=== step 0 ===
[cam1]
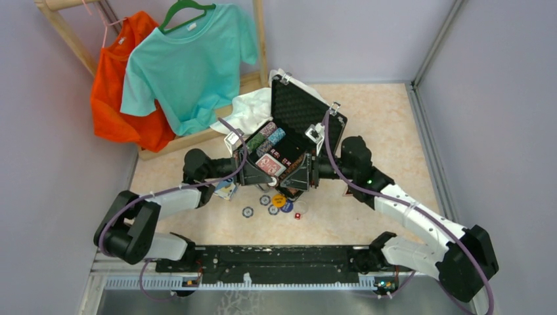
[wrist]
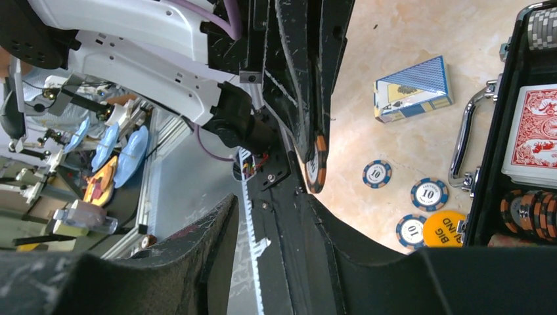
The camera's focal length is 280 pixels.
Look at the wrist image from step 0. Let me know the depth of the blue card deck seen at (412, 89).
367 mm
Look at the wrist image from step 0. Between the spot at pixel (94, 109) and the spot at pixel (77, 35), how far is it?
966 mm
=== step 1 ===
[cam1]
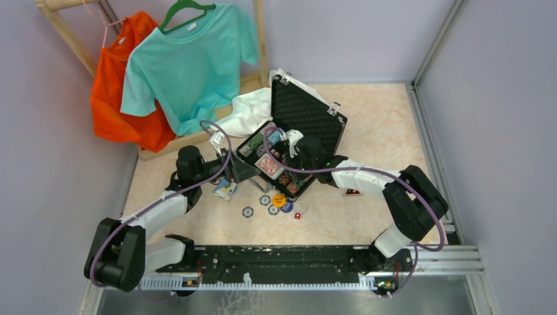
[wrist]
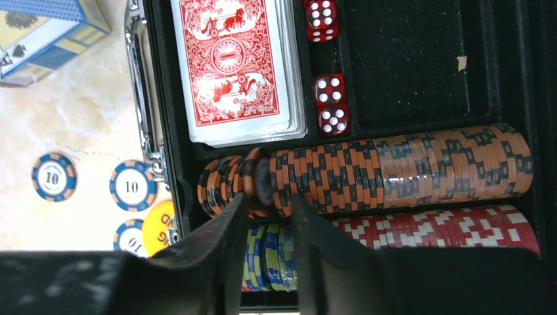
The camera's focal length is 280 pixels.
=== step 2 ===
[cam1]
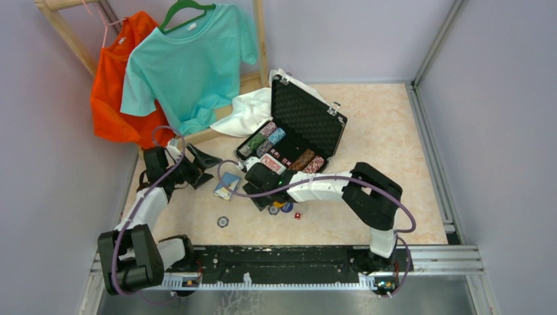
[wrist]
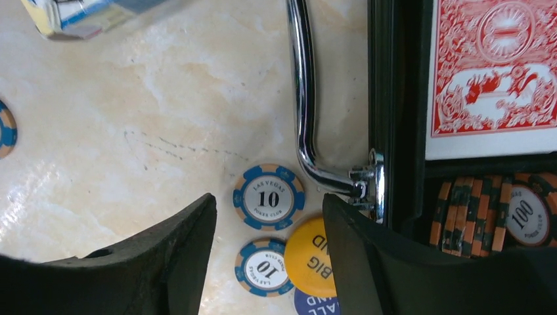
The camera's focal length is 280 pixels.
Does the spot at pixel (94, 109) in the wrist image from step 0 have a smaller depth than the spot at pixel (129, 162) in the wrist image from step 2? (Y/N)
N
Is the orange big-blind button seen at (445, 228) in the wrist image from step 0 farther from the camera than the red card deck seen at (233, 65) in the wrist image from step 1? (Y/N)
Y
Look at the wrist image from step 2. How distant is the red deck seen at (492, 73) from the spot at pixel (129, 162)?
177 mm
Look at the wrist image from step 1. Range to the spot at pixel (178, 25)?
172 mm
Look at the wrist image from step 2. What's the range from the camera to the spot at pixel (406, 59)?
104 mm
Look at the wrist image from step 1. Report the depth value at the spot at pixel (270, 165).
157 mm
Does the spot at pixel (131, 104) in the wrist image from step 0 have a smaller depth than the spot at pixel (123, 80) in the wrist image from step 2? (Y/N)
N
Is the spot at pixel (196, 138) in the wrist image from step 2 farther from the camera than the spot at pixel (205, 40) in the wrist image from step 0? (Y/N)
N
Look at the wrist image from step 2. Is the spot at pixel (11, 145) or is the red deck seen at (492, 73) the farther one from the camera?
the spot at pixel (11, 145)
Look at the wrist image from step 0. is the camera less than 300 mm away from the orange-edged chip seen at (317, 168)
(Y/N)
Y
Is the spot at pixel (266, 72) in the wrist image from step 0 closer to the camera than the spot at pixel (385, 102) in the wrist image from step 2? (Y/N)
N
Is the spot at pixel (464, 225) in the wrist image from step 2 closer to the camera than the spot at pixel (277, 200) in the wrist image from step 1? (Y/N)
Y
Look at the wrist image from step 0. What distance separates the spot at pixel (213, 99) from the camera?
438 mm
